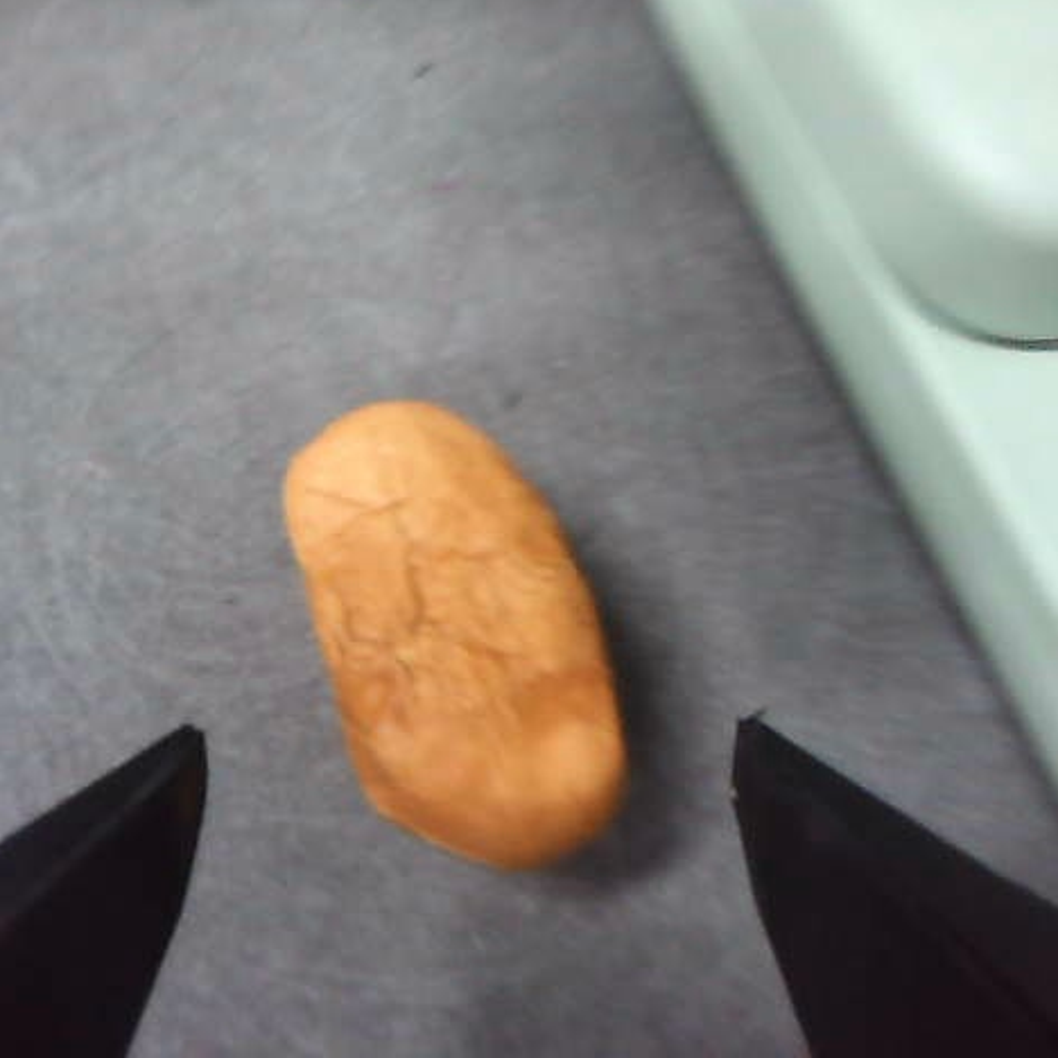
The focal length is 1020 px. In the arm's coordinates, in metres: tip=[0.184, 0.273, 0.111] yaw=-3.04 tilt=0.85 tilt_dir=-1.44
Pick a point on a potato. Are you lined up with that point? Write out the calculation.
Potato: at (451, 629)
Where the gripper would land if lowered vertically: (482, 834)
Gap right in the image ≈ -0.005 m
Gap up in the image ≈ 0.033 m
Image right, in the arm's axes = (cos(yaw), sin(yaw)) = (cos(-3.04), sin(-3.04)) = (-0.995, -0.101)
Image up, in the arm's axes = (-sin(yaw), cos(yaw)) = (0.101, -0.995)
Move = gap right × image right + gap up × image up = -0.005 × (-0.995, -0.101) + 0.033 × (0.101, -0.995) = (0.008, -0.032) m
Goal = tip + move = (0.184, 0.273) + (0.008, -0.032) = (0.192, 0.241) m
Distance to move = √(0.008² + (-0.032)²) = 0.033 m
Lined up (within 0.02 m)? 0.033 ≥ 0.02, so no
